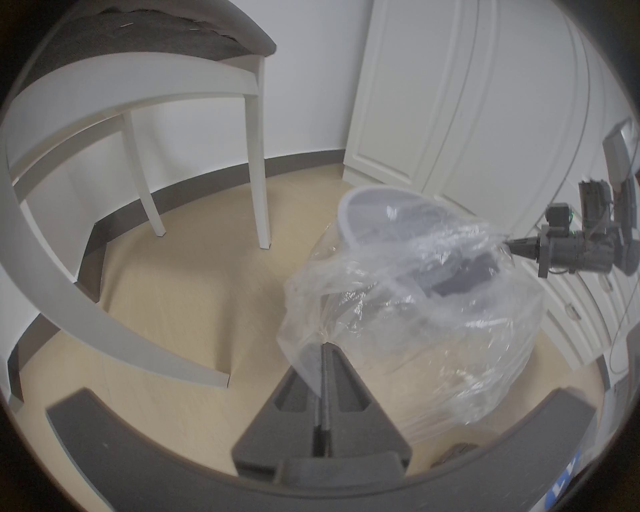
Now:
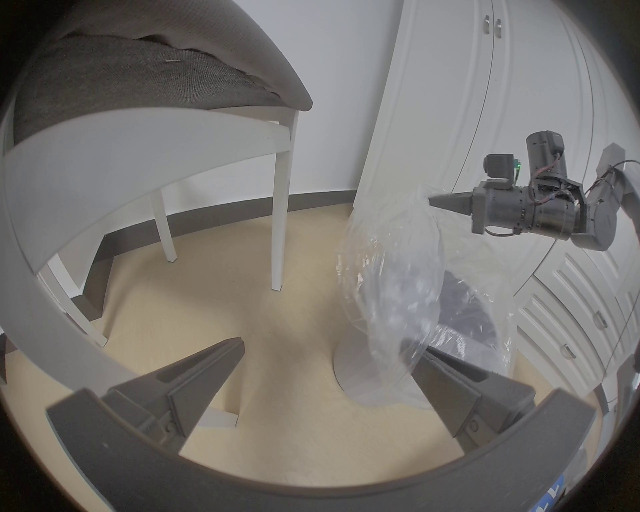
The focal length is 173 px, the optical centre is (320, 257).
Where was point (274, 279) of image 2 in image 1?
[261, 236]
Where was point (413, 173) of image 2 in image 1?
[402, 122]
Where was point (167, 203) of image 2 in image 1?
[150, 180]
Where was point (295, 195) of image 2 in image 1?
[282, 157]
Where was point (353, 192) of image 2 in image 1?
[342, 151]
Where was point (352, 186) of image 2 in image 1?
[340, 145]
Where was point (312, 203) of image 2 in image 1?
[300, 165]
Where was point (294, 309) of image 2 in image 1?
[284, 265]
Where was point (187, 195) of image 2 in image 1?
[169, 169]
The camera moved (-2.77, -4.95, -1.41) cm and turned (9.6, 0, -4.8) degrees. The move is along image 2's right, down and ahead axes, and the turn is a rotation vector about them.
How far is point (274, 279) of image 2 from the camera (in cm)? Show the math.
In image 1: (261, 236)
Lens distortion: small
With the camera's turn undone = (261, 236) rotated by (-9.6, 0, 4.8) degrees = (262, 260)
Disparity in y = 260 − 279 = -19 px
Pixels from centre = 260 − 257 = 3 px
Depth = (focal length × move down − pixels from centre × move ahead) / disparity = (173 × (-4.95) − 3 × (-1.41)) / (-19) = (-856.35 − (-4.23)) / (-19) = -852.12 / (-19) = 44.8 cm
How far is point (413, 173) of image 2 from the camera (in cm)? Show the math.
In image 1: (402, 122)
Lens distortion: too large to triangulate
Depth by eye ≈ 57.4 cm
